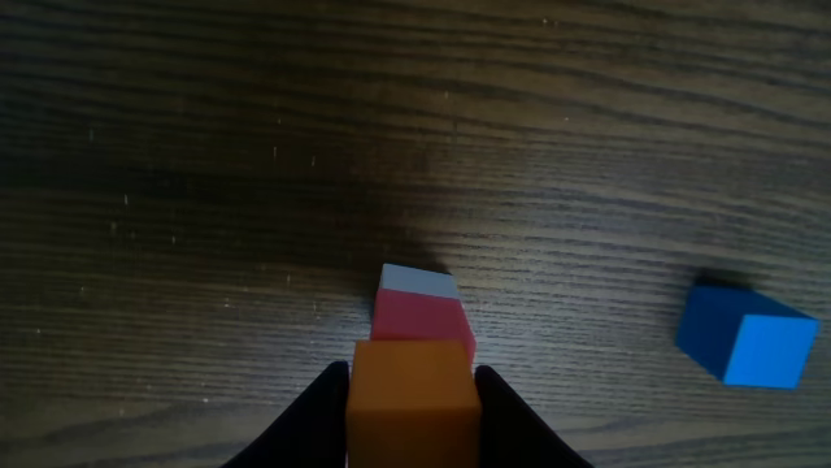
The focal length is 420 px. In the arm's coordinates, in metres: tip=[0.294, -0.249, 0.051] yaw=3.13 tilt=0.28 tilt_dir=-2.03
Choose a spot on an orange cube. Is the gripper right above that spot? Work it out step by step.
Orange cube: pixel (412, 406)
Going straight down, the gripper lands at: (407, 390)
Error right in the image ≈ 0.001 m
Error up in the image ≈ 0.005 m, after correcting for the viewing angle (in raw pixels, the point is below the landing spot)
Image right, in the arm's axes = (cos(yaw), sin(yaw)) = (cos(3.13), sin(3.13)) = (-1.000, 0.012)
Image up, in the arm's axes = (-sin(yaw), cos(yaw)) = (-0.012, -1.000)
Move = error right × image right + error up × image up = 0.001 × (-1.000, 0.012) + 0.005 × (-0.012, -1.000) = (-0.001, -0.005) m
Target = tip + move = (0.294, -0.249) + (-0.001, -0.005) = (0.293, -0.254) m
Distance to move = √((-0.001)² + (-0.005)²) = 0.005 m
Lined up (within 0.02 m)? 0.005 < 0.02, so yes
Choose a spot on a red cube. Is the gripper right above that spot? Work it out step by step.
Red cube: pixel (422, 316)
Going straight down, the gripper lands at: (407, 390)
Error right in the image ≈ 0.006 m
Error up in the image ≈ 0.007 m
Image right, in the arm's axes = (cos(yaw), sin(yaw)) = (cos(3.13), sin(3.13)) = (-1.000, 0.012)
Image up, in the arm's axes = (-sin(yaw), cos(yaw)) = (-0.012, -1.000)
Move = error right × image right + error up × image up = 0.006 × (-1.000, 0.012) + 0.007 × (-0.012, -1.000) = (-0.006, -0.007) m
Target = tip + move = (0.294, -0.249) + (-0.006, -0.007) = (0.288, -0.256) m
Distance to move = √((-0.006)² + (-0.007)²) = 0.009 m
Lined up (within 0.02 m)? 0.009 < 0.02, so yes
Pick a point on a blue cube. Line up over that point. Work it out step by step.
Blue cube: pixel (745, 339)
Going straight down, the gripper lands at: (407, 390)
Error right in the image ≈ 0.113 m
Error up in the image ≈ -0.009 m, after correcting for the viewing angle (in raw pixels, the point is above the landing spot)
Image right, in the arm's axes = (cos(yaw), sin(yaw)) = (cos(3.13), sin(3.13)) = (-1.000, 0.012)
Image up, in the arm's axes = (-sin(yaw), cos(yaw)) = (-0.012, -1.000)
Move = error right × image right + error up × image up = 0.113 × (-1.000, 0.012) + (-0.009) × (-0.012, -1.000) = (-0.113, 0.010) m
Target = tip + move = (0.294, -0.249) + (-0.113, 0.010) = (0.181, -0.239) m
Distance to move = √((-0.113)² + 0.010²) = 0.113 m
Lined up before the move (within 0.02 m)? 0.113 ≥ 0.02, so no
